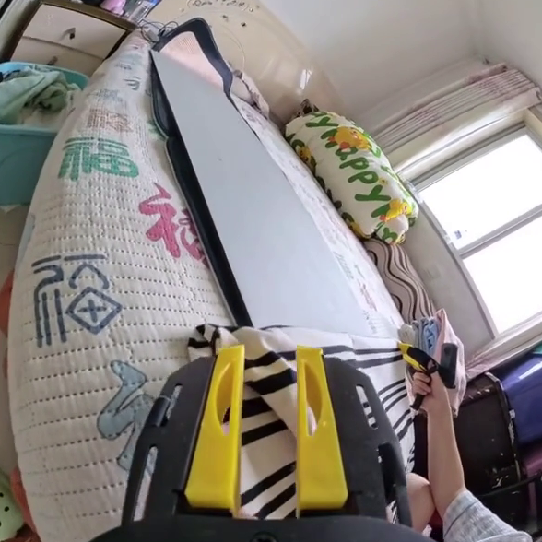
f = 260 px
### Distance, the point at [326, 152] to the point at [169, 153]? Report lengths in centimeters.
147.2 centimeters.

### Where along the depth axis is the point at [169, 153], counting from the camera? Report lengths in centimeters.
35.6 centimeters.

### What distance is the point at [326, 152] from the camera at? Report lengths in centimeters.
160.8 centimeters.

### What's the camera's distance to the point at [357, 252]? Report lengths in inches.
47.2 inches.

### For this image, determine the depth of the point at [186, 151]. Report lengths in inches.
14.7 inches.

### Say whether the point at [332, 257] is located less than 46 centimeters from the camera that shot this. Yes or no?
No.

